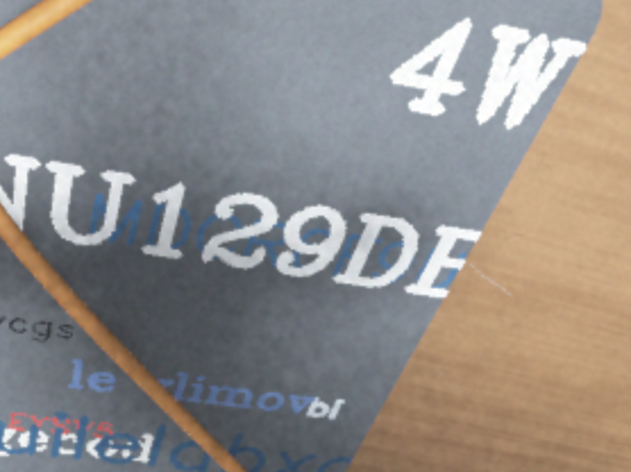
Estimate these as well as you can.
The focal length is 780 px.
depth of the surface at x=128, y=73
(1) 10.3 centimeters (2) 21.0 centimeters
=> (2)
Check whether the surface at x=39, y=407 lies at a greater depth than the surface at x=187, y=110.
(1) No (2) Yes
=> (2)
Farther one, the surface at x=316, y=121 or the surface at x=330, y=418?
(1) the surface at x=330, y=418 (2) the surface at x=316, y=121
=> (1)
